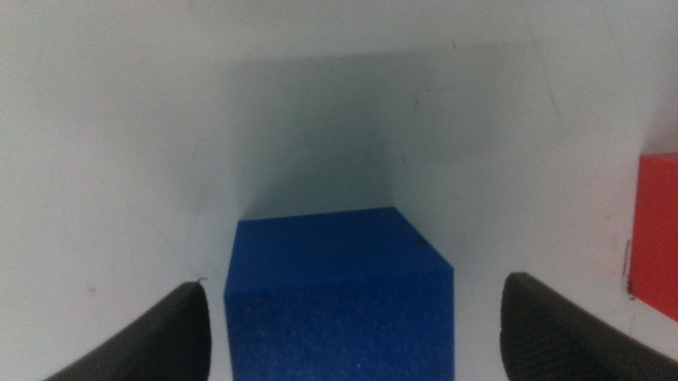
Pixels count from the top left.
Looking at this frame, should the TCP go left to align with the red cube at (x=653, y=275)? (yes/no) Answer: no
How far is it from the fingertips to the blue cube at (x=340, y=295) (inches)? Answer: about 0.6 inches
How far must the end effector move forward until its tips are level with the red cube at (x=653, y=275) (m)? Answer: about 0.037 meters
